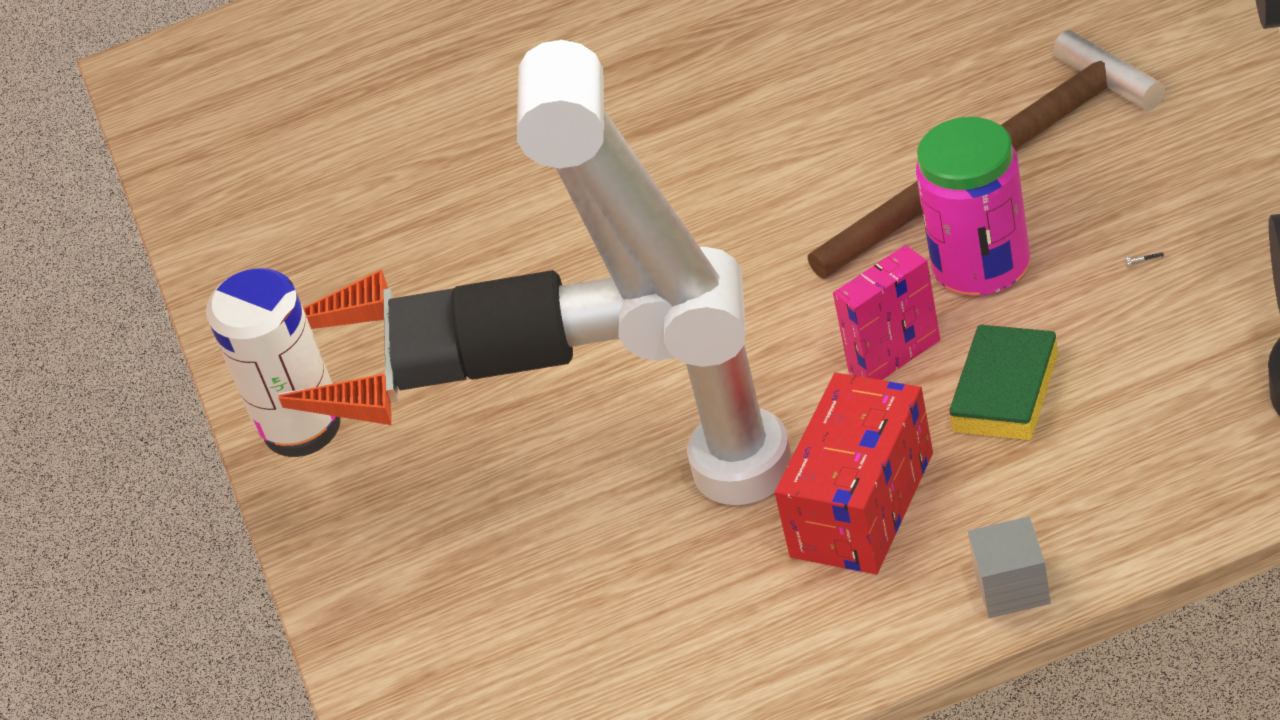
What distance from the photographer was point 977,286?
220.6 centimetres

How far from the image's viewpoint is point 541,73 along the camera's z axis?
1.858 metres

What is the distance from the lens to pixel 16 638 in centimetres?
330.3

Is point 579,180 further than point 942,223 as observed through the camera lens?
No

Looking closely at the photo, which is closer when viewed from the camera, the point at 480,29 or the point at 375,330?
the point at 375,330

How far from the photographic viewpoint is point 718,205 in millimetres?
2362

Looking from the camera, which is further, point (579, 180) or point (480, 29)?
point (480, 29)

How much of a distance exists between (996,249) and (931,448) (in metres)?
0.184

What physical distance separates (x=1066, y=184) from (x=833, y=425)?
15.00 inches

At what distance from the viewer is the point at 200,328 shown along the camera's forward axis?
93.66 inches

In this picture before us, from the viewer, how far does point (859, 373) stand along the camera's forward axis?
2170 mm

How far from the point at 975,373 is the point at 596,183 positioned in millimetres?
391

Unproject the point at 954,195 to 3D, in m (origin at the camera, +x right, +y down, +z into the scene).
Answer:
(0.245, -0.128, 2.144)

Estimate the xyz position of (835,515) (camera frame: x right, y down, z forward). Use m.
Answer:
(0.142, 0.113, 2.001)

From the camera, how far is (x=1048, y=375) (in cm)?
213.0

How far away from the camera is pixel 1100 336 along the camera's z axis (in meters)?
2.163

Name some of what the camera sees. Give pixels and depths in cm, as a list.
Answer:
- box (887, 315): 213.7 cm

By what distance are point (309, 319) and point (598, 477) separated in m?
0.266
